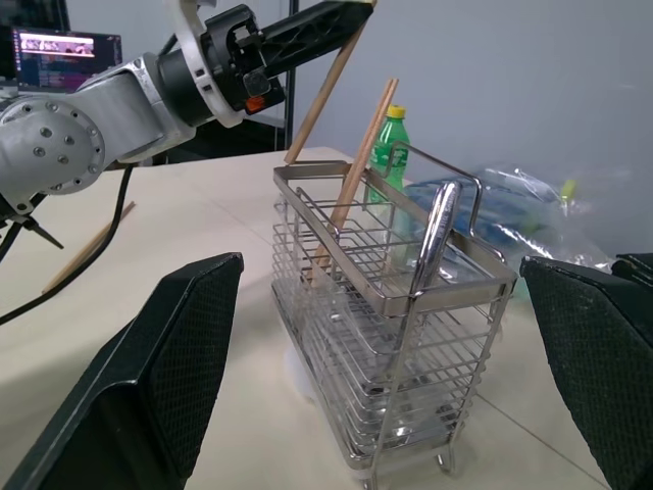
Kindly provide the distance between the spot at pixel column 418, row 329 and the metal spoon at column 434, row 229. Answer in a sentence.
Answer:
The straight-line distance between the spot at pixel column 418, row 329 and the metal spoon at column 434, row 229 is 6.6 cm.
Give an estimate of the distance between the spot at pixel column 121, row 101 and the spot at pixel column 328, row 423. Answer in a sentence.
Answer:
The estimated distance from the spot at pixel column 328, row 423 to the spot at pixel column 121, row 101 is 25.0 cm.
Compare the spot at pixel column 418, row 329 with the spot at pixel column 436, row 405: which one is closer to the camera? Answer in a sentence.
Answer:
Depth-wise, of the spot at pixel column 418, row 329 and the spot at pixel column 436, row 405, the nearer is the spot at pixel column 418, row 329.
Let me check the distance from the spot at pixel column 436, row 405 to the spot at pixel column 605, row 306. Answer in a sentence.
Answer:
The distance of the spot at pixel column 436, row 405 from the spot at pixel column 605, row 306 is about 21.2 cm.
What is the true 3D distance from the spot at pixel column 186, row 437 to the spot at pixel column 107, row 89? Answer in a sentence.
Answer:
A string stretched from the spot at pixel column 186, row 437 to the spot at pixel column 107, row 89 would measure 23.0 cm.
